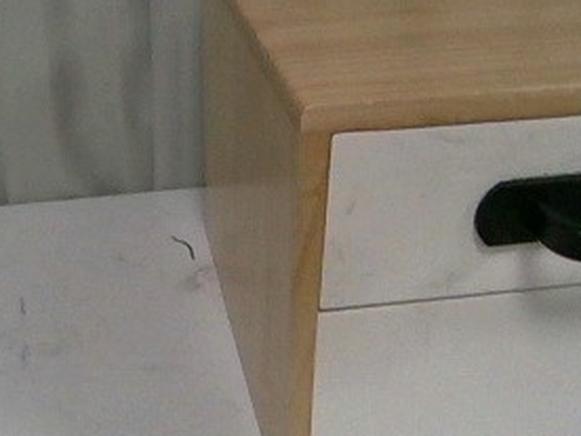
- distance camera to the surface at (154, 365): 0.476 m
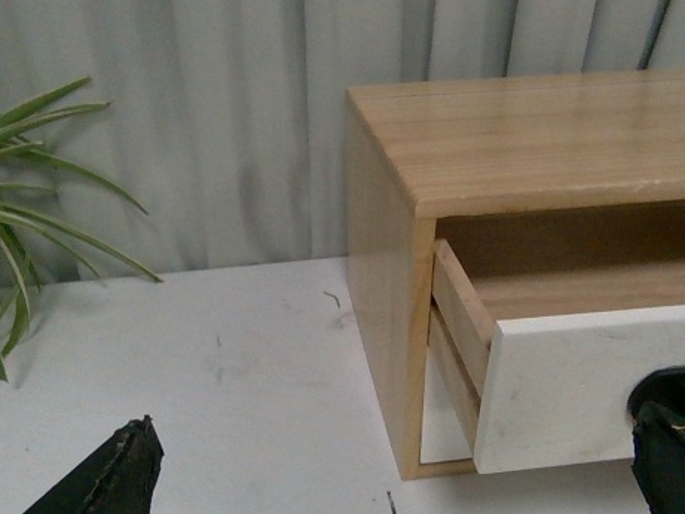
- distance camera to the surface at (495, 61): 0.561 m
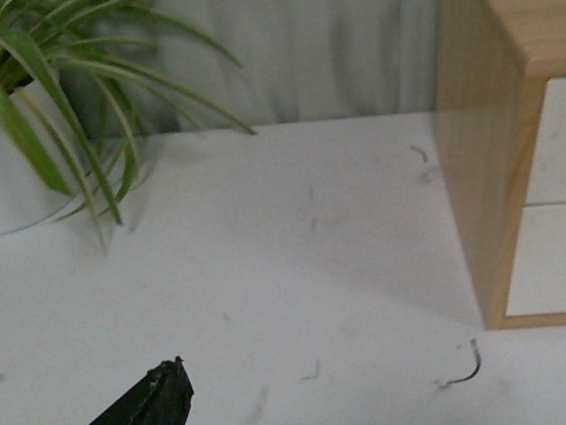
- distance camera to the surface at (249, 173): 0.558 m
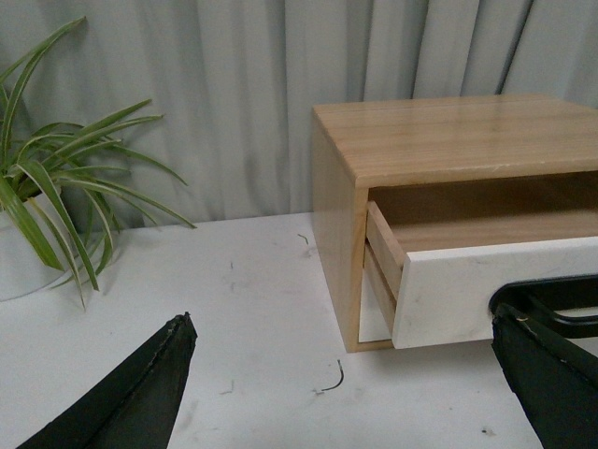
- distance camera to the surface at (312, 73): 0.514 m
